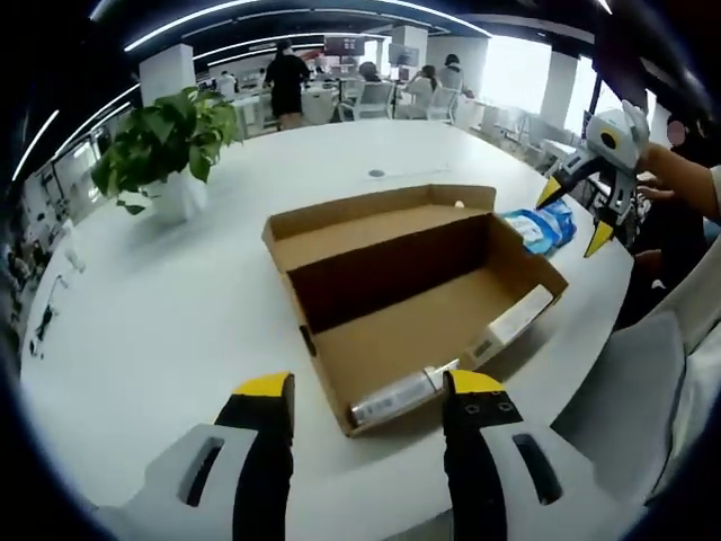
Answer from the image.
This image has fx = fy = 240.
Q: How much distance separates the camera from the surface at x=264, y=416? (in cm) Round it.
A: 7 cm
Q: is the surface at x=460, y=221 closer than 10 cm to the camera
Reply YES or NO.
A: NO
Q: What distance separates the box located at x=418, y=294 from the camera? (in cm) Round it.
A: 31 cm
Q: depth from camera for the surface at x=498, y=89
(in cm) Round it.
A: 335 cm
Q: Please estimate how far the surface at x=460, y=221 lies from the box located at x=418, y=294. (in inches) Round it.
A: 4 in
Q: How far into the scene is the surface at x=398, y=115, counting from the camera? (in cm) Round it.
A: 302 cm
